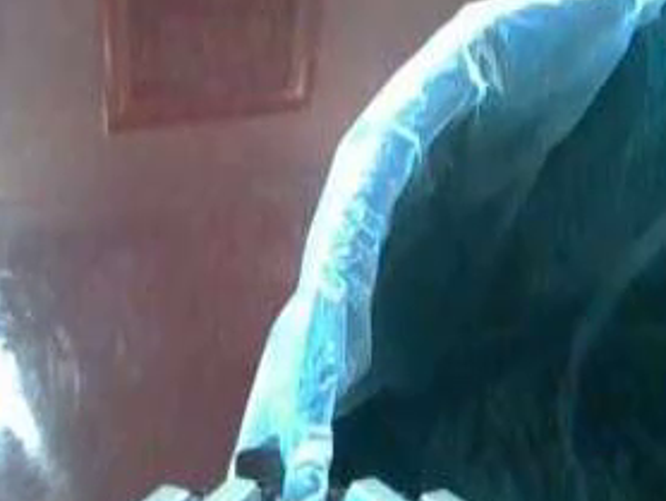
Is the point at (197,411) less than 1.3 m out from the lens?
Yes
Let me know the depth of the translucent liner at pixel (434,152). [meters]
0.237 m
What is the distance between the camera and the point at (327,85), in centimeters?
74.6 cm
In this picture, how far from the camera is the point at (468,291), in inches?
11.8 in
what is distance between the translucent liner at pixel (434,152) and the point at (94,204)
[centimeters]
44.9 cm
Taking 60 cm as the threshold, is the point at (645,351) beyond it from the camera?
No
